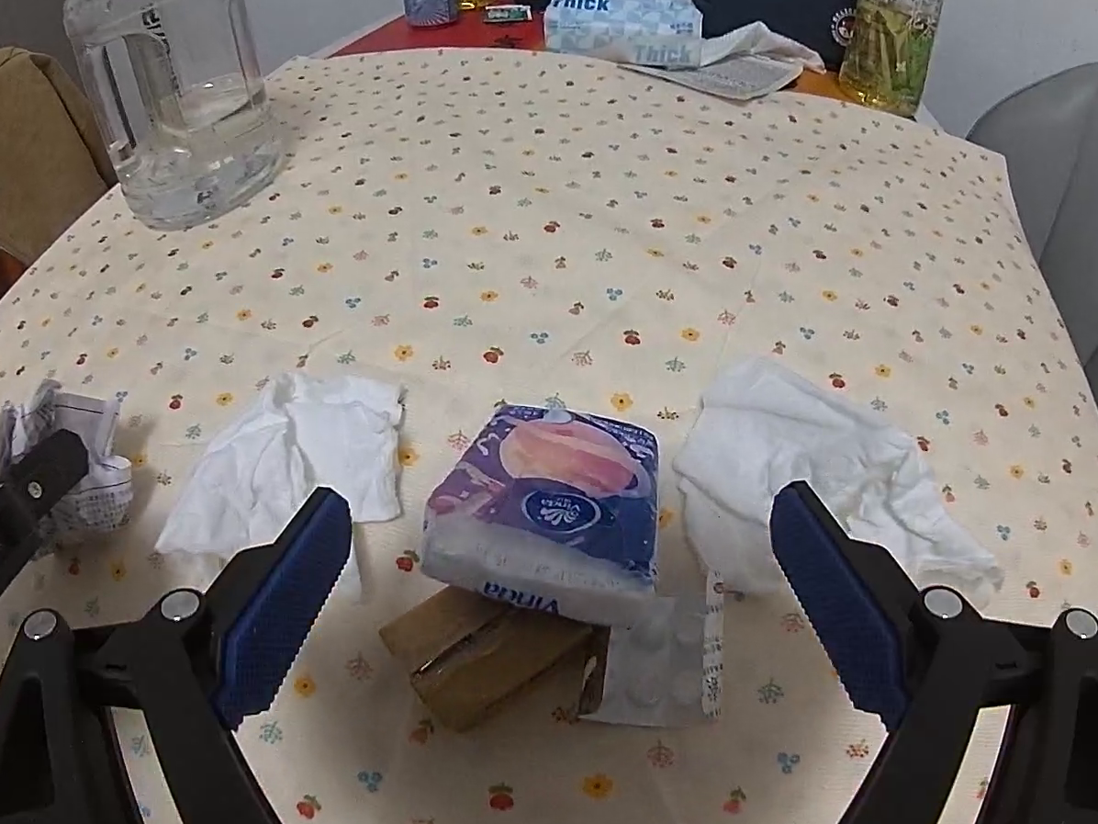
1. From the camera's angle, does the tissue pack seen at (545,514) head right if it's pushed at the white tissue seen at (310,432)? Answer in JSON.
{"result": "no"}
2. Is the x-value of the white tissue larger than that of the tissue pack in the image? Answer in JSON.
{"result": "no"}
